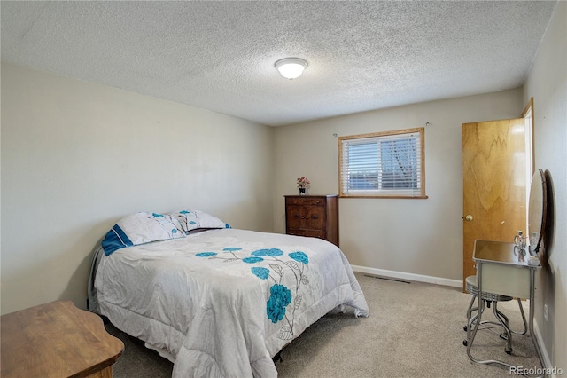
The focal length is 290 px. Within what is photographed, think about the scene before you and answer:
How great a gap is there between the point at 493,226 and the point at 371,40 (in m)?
2.50

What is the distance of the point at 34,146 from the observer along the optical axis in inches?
98.8

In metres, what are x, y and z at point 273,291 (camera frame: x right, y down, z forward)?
(-0.07, 0.69, 1.95)

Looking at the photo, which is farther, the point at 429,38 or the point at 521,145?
the point at 521,145

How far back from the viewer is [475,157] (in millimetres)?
3279

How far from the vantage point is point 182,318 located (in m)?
1.88

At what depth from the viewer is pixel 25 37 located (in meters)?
2.04

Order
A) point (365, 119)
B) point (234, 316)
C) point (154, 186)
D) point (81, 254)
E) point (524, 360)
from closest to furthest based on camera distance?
point (234, 316), point (524, 360), point (81, 254), point (154, 186), point (365, 119)

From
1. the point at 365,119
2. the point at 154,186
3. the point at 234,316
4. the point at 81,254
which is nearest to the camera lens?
the point at 234,316

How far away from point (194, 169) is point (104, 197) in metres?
1.17

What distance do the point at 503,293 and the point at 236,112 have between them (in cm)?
361

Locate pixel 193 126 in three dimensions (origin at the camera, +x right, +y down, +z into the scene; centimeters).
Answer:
(-121, -84, 386)

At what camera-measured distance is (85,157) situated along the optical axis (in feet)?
9.30

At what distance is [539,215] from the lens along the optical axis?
2002 mm

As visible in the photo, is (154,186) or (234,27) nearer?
(234,27)

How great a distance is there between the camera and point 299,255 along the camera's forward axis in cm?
242

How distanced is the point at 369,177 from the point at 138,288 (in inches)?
131

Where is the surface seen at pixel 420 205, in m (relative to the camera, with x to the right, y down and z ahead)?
(1.85, 0.22, 3.89)

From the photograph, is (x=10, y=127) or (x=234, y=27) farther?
(x=10, y=127)

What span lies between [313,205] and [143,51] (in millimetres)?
2834

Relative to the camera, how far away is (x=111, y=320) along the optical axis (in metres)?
2.46

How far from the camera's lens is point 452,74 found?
286 centimetres

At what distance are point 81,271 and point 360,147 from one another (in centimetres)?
379
